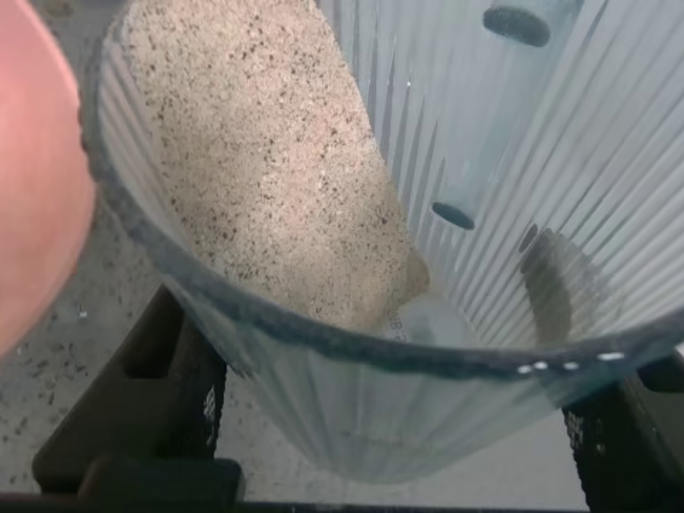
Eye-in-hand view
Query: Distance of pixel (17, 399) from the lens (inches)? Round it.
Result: approx. 6 in
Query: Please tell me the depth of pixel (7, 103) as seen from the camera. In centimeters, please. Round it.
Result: approx. 14 cm
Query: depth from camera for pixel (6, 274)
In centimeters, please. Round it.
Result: approx. 13 cm
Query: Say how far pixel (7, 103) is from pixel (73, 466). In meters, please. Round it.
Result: approx. 0.13 m
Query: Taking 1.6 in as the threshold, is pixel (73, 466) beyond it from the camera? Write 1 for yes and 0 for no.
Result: 1
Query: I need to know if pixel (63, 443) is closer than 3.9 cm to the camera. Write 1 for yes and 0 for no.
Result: 0
